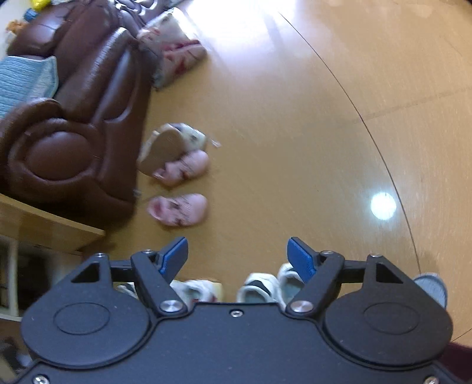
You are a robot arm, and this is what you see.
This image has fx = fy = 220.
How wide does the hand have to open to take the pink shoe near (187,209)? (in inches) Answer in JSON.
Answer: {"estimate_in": 2.5}
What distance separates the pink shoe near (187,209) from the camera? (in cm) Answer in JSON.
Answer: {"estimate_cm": 45.7}
